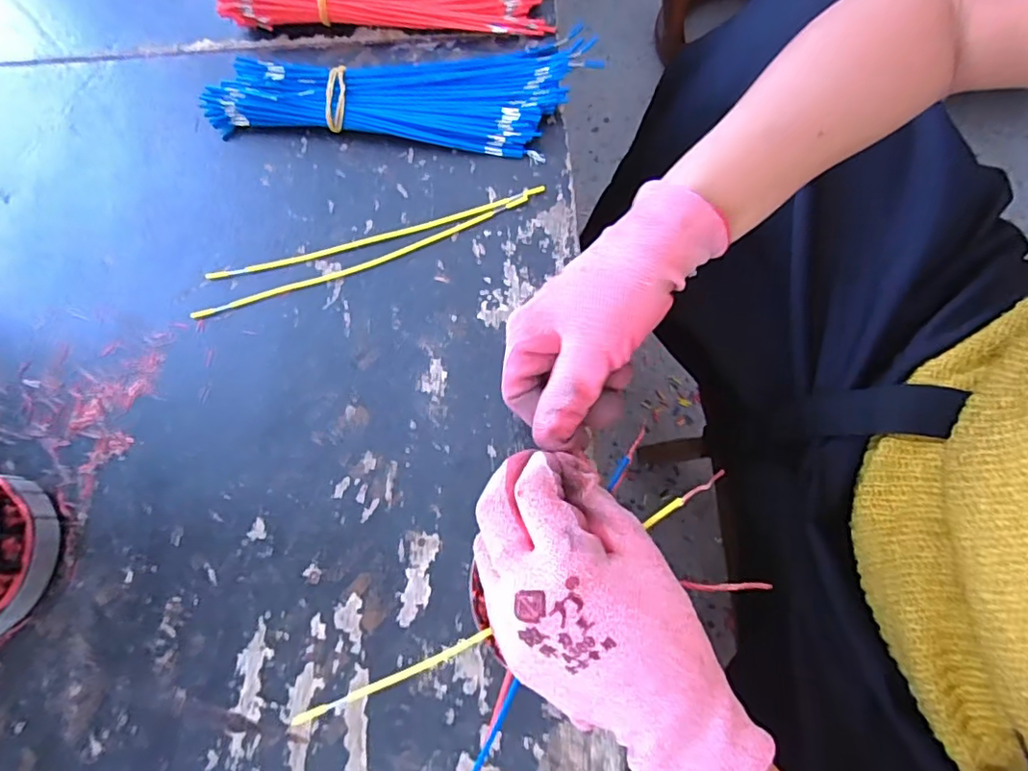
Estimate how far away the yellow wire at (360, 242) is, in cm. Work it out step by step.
Endpoints: (210, 279), (539, 193)
Real size ≈ 22.8 cm
Apparent size = √((539 − 210)² + (279 − 193)²) = 340 px
Focal length ≈ 590 px
Depth = focal length × real size / apparent size = 590 × 22.8 / 340 = 39.6 cm
